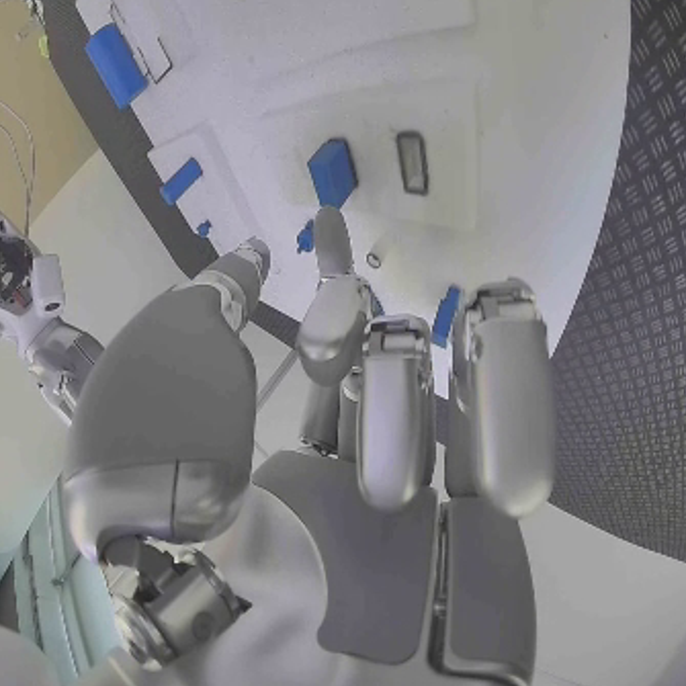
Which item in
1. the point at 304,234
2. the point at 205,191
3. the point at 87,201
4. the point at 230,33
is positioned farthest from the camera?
the point at 87,201

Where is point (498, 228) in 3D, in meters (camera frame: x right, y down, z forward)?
(0.070, -0.037, 0.109)

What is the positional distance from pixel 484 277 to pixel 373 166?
0.236ft

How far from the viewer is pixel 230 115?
14.4 cm

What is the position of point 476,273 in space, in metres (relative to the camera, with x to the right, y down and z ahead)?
(0.070, -0.027, 0.137)

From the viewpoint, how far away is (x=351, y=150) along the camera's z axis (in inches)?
4.53

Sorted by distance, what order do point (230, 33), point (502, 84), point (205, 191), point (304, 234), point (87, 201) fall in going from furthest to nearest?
point (87, 201), point (205, 191), point (304, 234), point (230, 33), point (502, 84)

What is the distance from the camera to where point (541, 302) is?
0.123 meters

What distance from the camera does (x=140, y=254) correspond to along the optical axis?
1.209 meters

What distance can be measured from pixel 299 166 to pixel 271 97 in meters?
0.035

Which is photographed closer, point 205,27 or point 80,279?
point 205,27

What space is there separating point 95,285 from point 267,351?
96.8cm

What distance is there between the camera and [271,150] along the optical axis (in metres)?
0.145

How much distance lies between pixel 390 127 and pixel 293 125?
0.054 metres

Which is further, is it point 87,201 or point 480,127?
point 87,201

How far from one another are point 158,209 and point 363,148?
47.5 cm

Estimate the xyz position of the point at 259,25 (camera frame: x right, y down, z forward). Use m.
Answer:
(-0.032, -0.111, 0.085)

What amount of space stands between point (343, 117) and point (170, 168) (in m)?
0.223

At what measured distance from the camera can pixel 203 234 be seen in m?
0.260

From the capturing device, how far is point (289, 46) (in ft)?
0.287

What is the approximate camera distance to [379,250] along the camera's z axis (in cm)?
16.9

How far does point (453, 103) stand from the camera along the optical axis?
7.8cm

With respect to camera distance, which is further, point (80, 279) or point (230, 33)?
point (80, 279)
